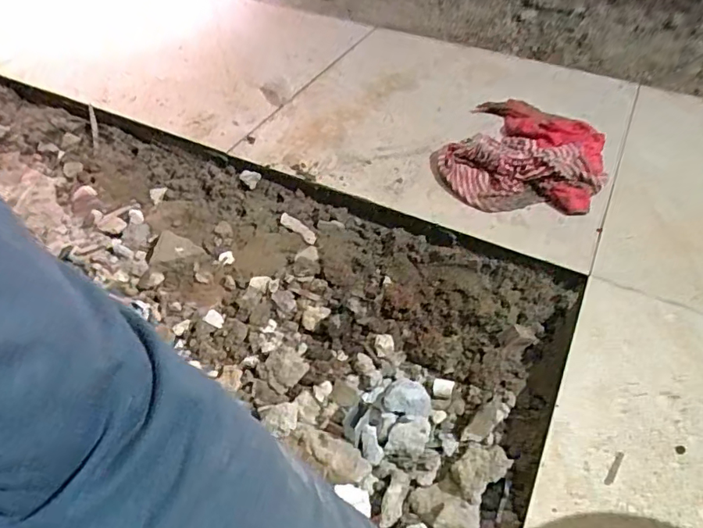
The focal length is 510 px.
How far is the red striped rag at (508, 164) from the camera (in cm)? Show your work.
Endpoints: (431, 155), (603, 161)
True size ≈ 23.6 cm
Size in the image = √((603 - 431)² + (161 - 155)²) = 172 px
Depth = focal length · true size / size in the image = 510 · 23.6 / 172 = 70.0 cm
